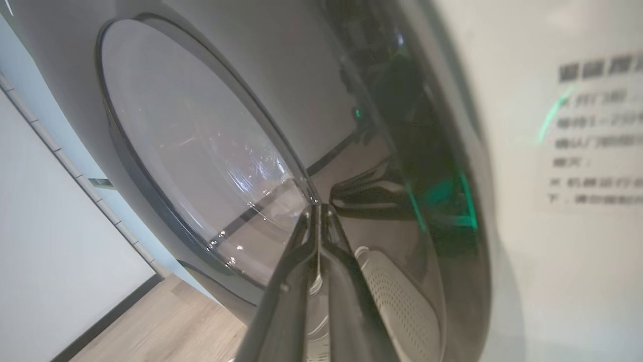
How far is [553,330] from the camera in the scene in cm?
9.2

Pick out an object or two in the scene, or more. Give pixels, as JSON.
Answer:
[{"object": "white printed label", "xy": [593, 136]}]

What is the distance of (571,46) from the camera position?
47 millimetres

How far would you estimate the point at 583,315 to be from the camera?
81 millimetres
